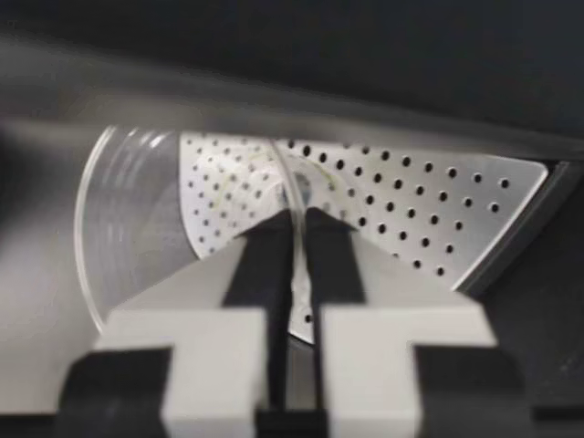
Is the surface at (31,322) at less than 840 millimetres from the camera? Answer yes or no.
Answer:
Yes.
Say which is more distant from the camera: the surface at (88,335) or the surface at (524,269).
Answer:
The surface at (88,335).
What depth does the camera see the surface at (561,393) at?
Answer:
Approximately 197 millimetres.
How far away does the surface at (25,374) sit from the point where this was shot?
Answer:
Approximately 451 millimetres.
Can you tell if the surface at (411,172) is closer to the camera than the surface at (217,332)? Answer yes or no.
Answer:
No.
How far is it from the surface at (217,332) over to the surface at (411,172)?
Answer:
Approximately 153 millimetres.
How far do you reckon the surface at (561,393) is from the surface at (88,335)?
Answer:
Approximately 303 millimetres.
